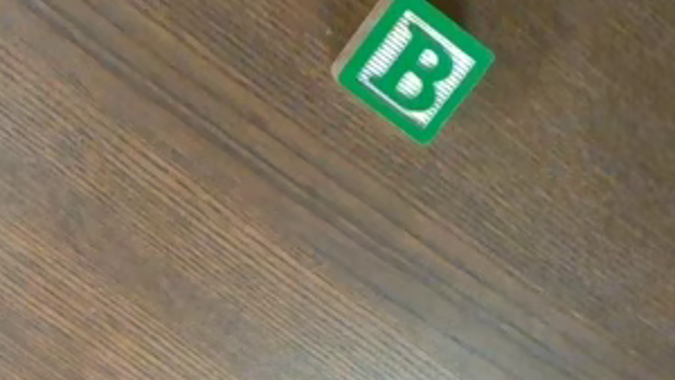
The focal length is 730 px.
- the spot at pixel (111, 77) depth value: 0.21 metres
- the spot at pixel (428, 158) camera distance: 0.23 metres
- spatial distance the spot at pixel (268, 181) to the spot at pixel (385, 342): 0.07 metres
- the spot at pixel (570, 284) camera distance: 0.24 metres
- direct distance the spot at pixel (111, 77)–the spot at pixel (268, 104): 0.05 metres
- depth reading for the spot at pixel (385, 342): 0.24 metres
